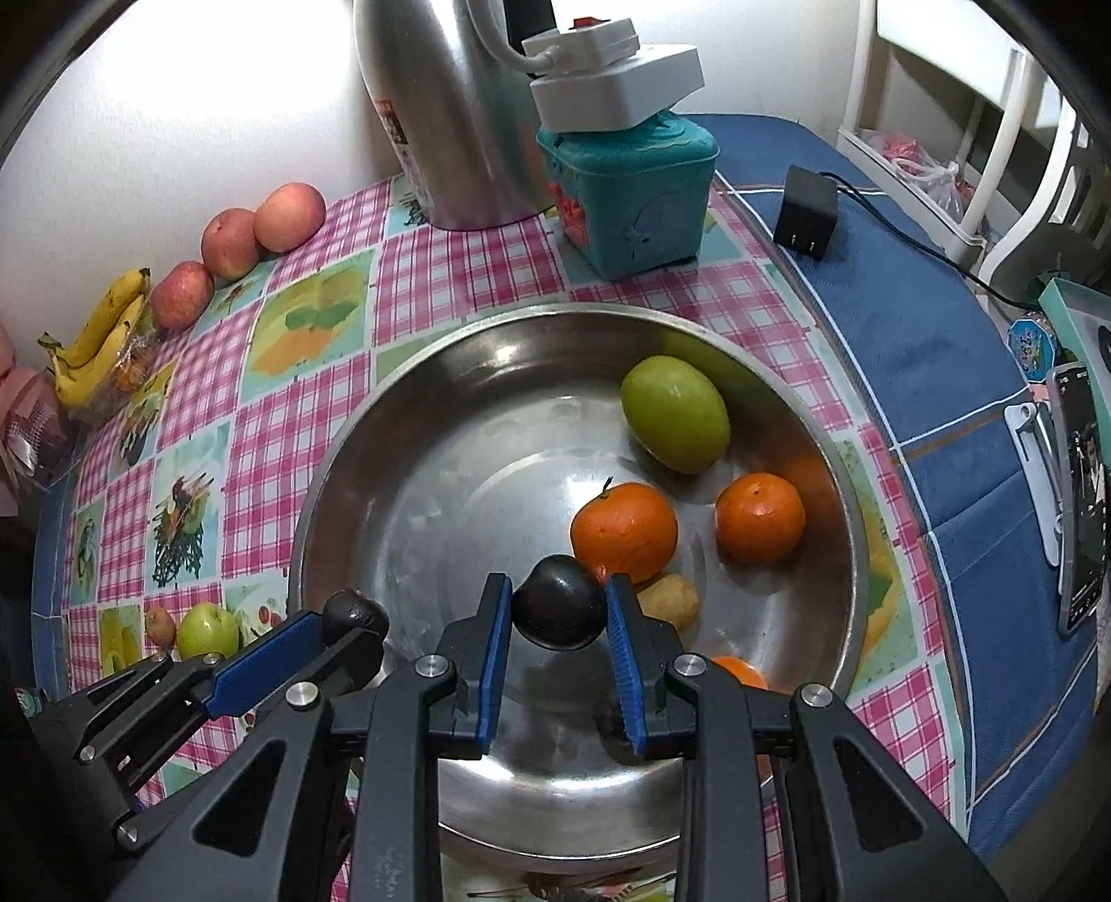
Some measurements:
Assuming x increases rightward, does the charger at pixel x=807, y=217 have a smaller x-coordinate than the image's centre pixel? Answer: no
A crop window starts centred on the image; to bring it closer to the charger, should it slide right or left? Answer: right
